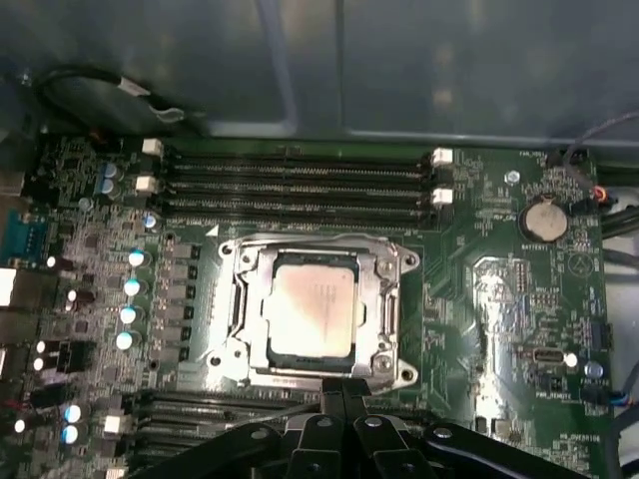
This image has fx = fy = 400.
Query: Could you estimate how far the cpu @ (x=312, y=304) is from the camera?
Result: 19 centimetres
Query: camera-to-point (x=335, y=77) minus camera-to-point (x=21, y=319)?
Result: -3 centimetres
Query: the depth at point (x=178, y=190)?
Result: 21 centimetres
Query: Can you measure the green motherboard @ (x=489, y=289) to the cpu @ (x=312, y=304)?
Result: 9 centimetres
